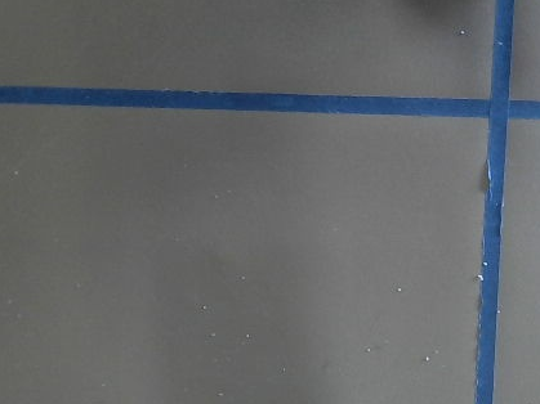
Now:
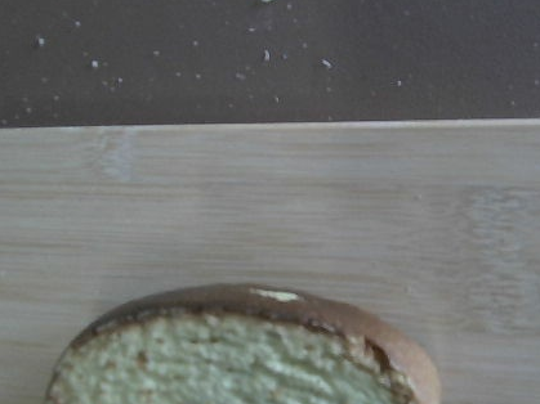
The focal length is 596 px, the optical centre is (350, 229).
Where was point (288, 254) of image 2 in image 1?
out of view
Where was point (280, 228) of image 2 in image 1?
out of view
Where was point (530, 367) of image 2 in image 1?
out of view
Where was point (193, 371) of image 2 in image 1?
out of view
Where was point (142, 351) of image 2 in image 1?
out of view
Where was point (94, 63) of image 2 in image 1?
out of view
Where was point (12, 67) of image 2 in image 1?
out of view
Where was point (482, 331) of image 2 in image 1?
out of view
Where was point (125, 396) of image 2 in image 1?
out of view
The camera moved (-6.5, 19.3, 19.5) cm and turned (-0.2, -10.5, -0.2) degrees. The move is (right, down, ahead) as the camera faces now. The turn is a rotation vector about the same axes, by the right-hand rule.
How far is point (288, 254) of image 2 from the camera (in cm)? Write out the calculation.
Same point in image 1: out of view, so can't triangulate
Depth ≈ 16.6 cm
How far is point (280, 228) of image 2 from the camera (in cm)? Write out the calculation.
Same point in image 1: out of view, so can't triangulate
Depth ≈ 16.6 cm
